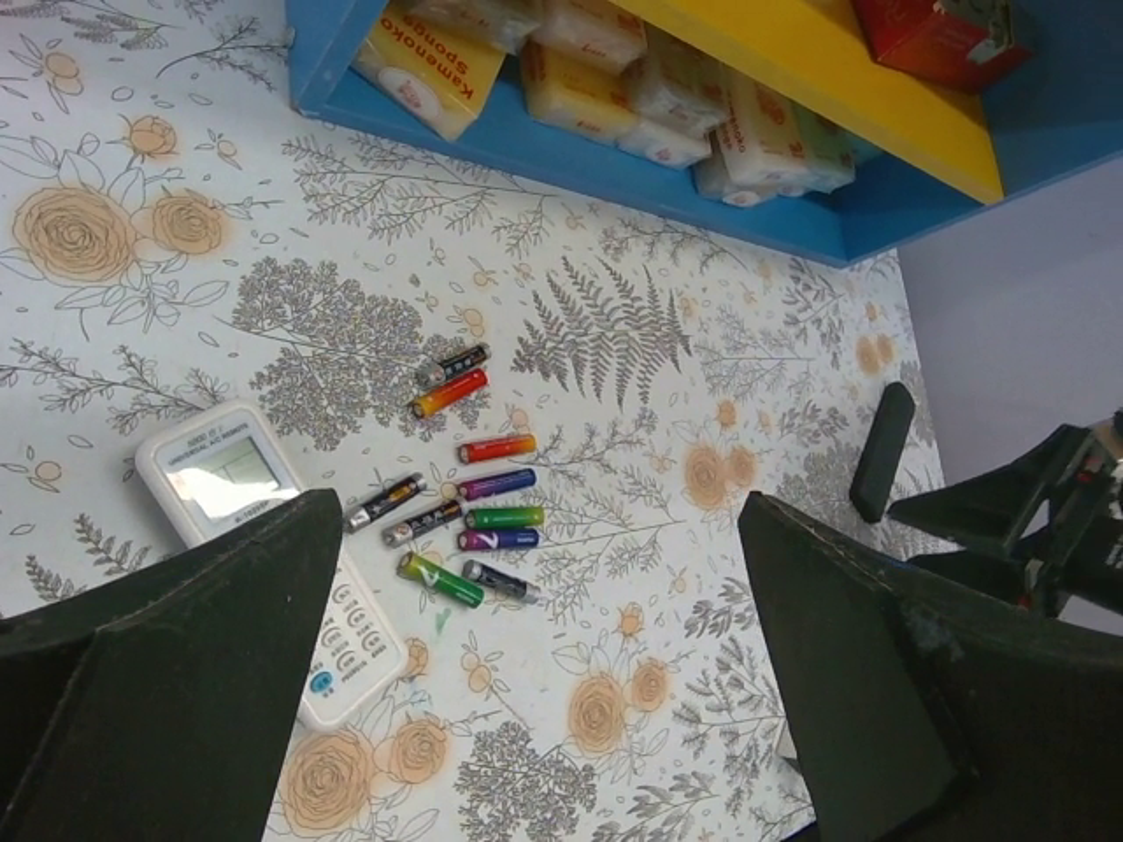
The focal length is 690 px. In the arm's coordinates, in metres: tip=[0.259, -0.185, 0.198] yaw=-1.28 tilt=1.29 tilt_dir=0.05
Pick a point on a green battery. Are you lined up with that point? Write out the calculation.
Green battery: pixel (414, 569)
Where the gripper would land, going straight down: (268, 576)
Error right in the picture ~ 0.061 m
Error up in the picture ~ 0.007 m
Picture right, in the arm's axes = (cos(yaw), sin(yaw)) = (cos(-1.28), sin(-1.28)) = (0.287, -0.958)
Picture up, in the arm's axes = (-sin(yaw), cos(yaw)) = (0.958, 0.287)
Move = error right * picture right + error up * picture up = 0.061 * (0.287, -0.958) + 0.007 * (0.958, 0.287) = (0.024, -0.056) m
Goal = tip + move = (0.259, -0.185) + (0.024, -0.056) = (0.283, -0.241) m
Length of the move = sqrt(0.024**2 + (-0.056)**2) = 0.061 m
Lined up (within 0.02 m)? 0.061 >= 0.02, so no
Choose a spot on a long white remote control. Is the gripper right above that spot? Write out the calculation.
Long white remote control: pixel (216, 469)
Where the gripper would land, going straight down: (268, 576)
Error right in the picture ~ -0.031 m
Error up in the picture ~ 0.035 m
Picture right, in the arm's axes = (cos(yaw), sin(yaw)) = (cos(-1.28), sin(-1.28)) = (0.287, -0.958)
Picture up, in the arm's axes = (-sin(yaw), cos(yaw)) = (0.958, 0.287)
Move = error right * picture right + error up * picture up = -0.031 * (0.287, -0.958) + 0.035 * (0.958, 0.287) = (0.025, 0.040) m
Goal = tip + move = (0.259, -0.185) + (0.025, 0.040) = (0.284, -0.145) m
Length of the move = sqrt(0.025**2 + 0.040**2) = 0.047 m
Lined up (within 0.02 m)? 0.047 >= 0.02, so no
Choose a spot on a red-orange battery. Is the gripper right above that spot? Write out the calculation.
Red-orange battery: pixel (474, 381)
Where the gripper would land, going straight down: (268, 576)
Error right in the picture ~ 0.085 m
Error up in the picture ~ 0.102 m
Picture right, in the arm's axes = (cos(yaw), sin(yaw)) = (cos(-1.28), sin(-1.28)) = (0.287, -0.958)
Picture up, in the arm's axes = (-sin(yaw), cos(yaw)) = (0.958, 0.287)
Move = error right * picture right + error up * picture up = 0.085 * (0.287, -0.958) + 0.102 * (0.958, 0.287) = (0.122, -0.052) m
Goal = tip + move = (0.259, -0.185) + (0.122, -0.052) = (0.381, -0.237) m
Length of the move = sqrt(0.122**2 + (-0.052)**2) = 0.133 m
Lined up (within 0.02 m)? 0.133 >= 0.02, so no
